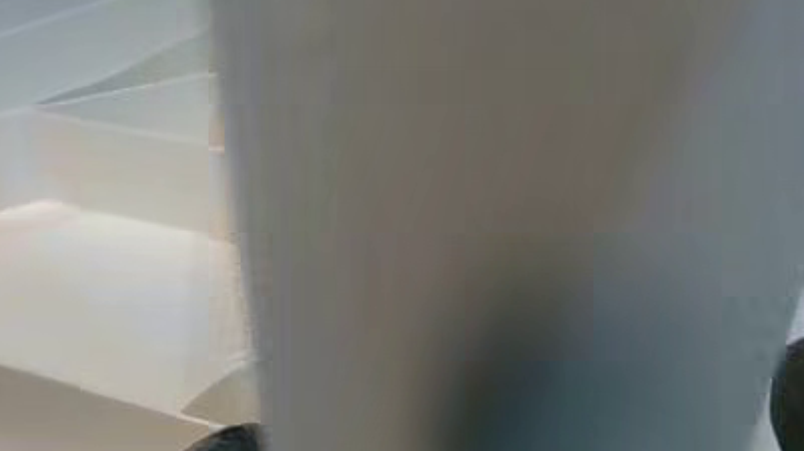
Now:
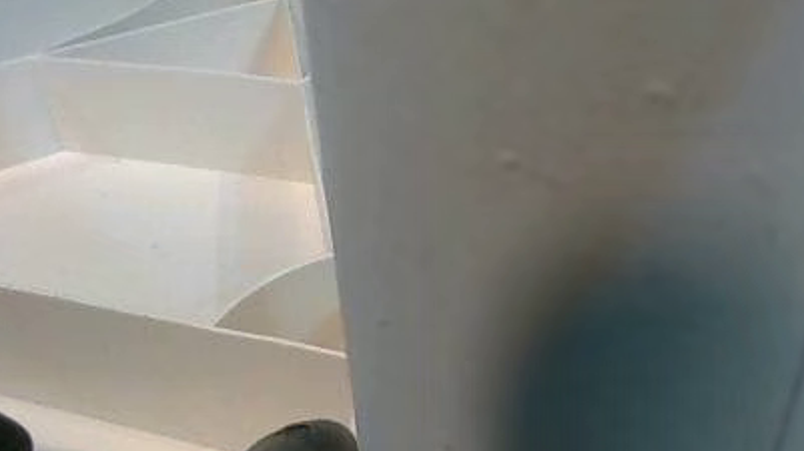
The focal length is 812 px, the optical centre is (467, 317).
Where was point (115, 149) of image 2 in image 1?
[90, 206]
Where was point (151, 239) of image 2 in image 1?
[115, 303]
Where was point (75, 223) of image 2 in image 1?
[43, 280]
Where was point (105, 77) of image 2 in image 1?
[88, 137]
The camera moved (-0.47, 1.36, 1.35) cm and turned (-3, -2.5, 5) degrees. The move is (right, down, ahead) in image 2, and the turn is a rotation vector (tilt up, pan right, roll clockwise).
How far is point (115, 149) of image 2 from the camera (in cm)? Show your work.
Match in image 1: (90, 206)
Lens distortion: small
Corrected for the turn = (90, 206) rotated by (3, 2.5, -5) degrees = (120, 196)
Parallax in y = 196 - 149 = 47 px
Pixels from centre = 196 - 317 = -121 px
Depth = (focal length · move down - pixels from centre · move ahead) / parallax = (812 · 1.36 - (-121) · 1.35) / 47 = (1104.32 - (-163.35)) / 47 = 1267.67 / 47 = 27.0 cm
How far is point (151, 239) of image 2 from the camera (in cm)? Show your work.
Match in image 1: (115, 303)
Lens distortion: small
Corrected for the turn = (115, 303) rotated by (3, 2.5, -5) degrees = (154, 290)
Parallax in y = 290 - 239 = 51 px
Pixels from centre = 290 - 317 = -27 px
Depth = (focal length · move down - pixels from centre · move ahead) / parallax = (812 · 1.36 - (-27) · 1.35) / 51 = (1104.32 - (-36.45)) / 51 = 1140.77 / 51 = 22.4 cm
